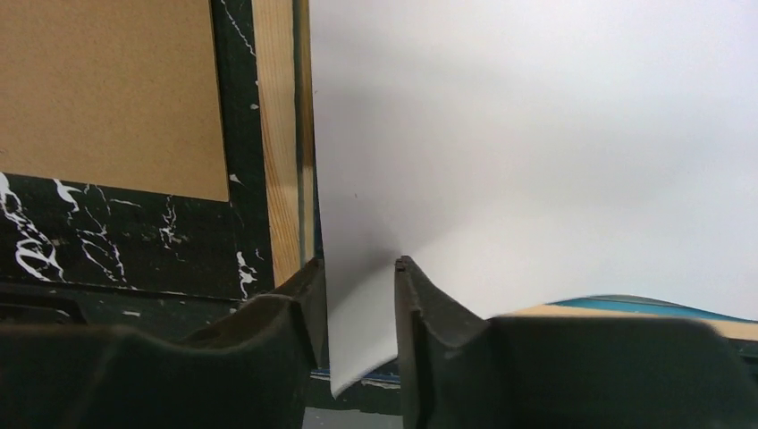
Given the gripper's current pointing direction, how far ahead of the fingertips is the white sheet seen at x=538, y=129? Reply in plain English. -> About 59 mm, forward only.
Check the distance from my fingertips to the brown fibreboard backing seen at x=112, y=116. Reply in plain English. -> I'd put it at 139 mm.
gripper to the white sheet seen at x=538, y=129: go left or go right? Reply in plain English. -> Hmm, right.
